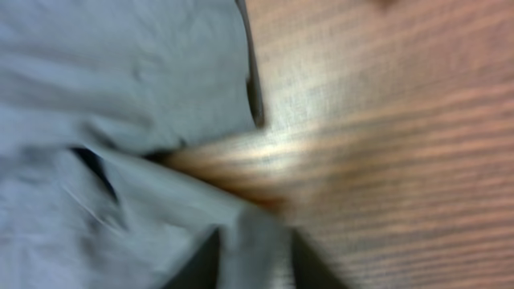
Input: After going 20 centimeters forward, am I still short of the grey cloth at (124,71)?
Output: no
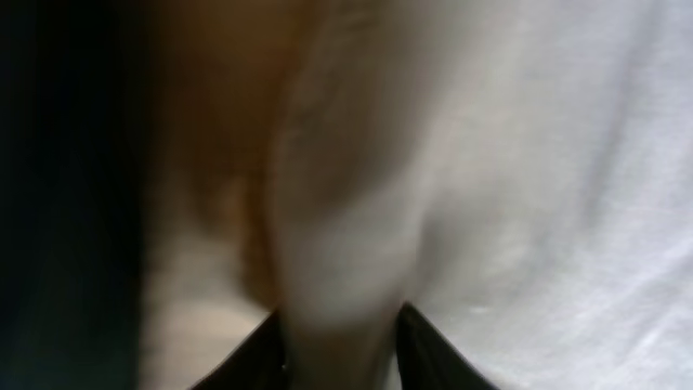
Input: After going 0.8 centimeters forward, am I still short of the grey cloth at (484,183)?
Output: yes
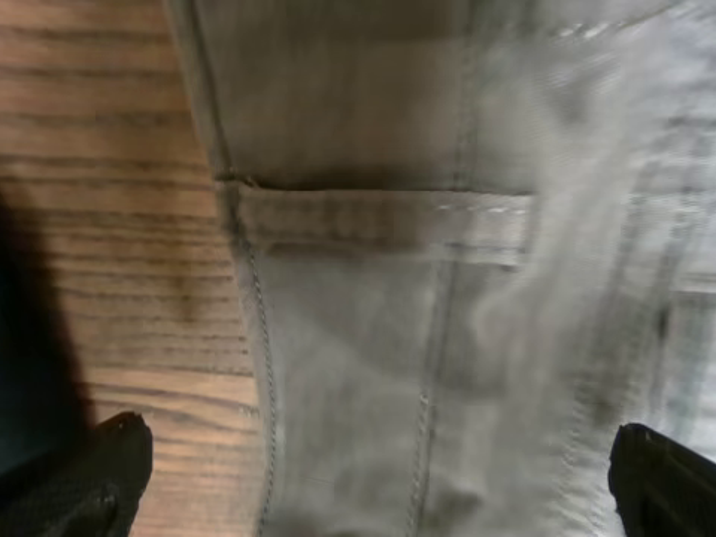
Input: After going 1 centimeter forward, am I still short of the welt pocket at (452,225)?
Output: yes
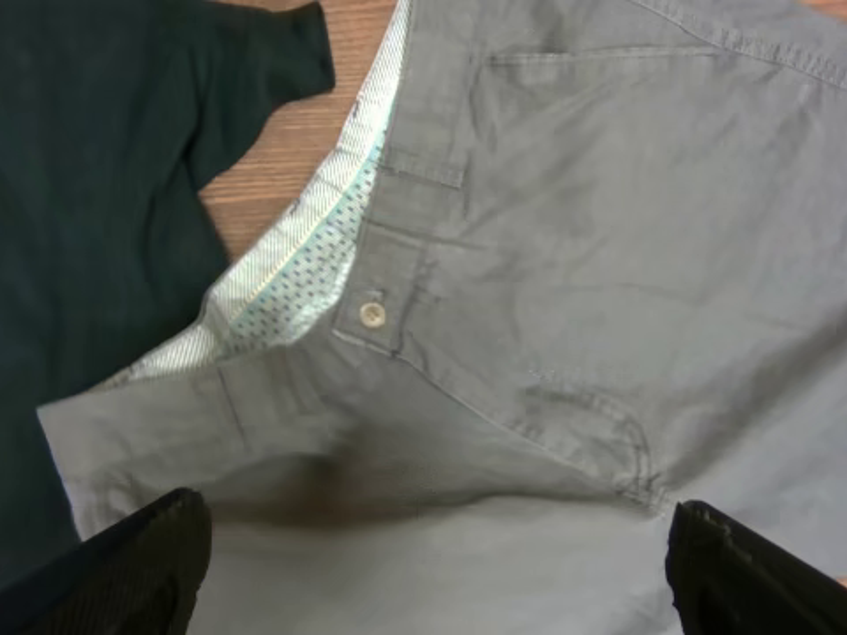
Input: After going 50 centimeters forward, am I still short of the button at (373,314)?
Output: no
